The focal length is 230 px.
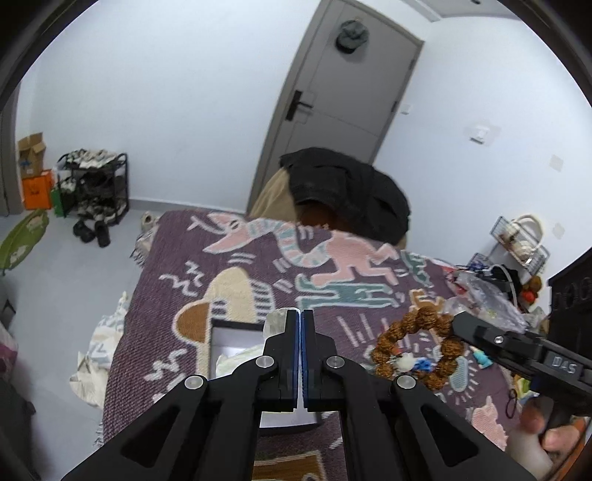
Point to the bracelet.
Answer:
[389,333]

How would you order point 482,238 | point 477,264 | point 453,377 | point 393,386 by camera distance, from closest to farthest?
point 393,386 → point 453,377 → point 477,264 → point 482,238

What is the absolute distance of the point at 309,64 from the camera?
1115 millimetres

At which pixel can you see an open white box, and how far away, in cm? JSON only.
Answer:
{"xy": [231, 342], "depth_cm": 24.8}

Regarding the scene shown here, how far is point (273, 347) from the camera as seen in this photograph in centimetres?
9.3

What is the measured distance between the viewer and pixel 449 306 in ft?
1.469

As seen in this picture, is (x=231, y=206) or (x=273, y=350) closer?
(x=273, y=350)

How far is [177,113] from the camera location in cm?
114.2

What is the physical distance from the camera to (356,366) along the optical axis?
7.6cm

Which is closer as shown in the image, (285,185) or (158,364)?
(158,364)

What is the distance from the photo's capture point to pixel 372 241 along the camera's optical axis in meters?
0.539

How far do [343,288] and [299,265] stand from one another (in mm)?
94

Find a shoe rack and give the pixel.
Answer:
(93, 189)

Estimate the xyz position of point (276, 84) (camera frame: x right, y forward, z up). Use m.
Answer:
(-0.142, 1.190, 1.144)

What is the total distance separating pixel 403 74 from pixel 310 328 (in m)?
2.012

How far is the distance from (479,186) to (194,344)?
1.276 m

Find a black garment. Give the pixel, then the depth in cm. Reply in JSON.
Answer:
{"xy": [348, 192], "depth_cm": 70.6}

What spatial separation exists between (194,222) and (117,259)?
1158mm

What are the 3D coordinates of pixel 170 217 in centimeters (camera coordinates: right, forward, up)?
(-24.7, 38.7, 7.8)

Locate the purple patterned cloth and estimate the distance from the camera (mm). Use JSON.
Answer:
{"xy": [259, 266], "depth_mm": 397}

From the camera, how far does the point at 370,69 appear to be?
117.3 centimetres

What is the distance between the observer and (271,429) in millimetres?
155
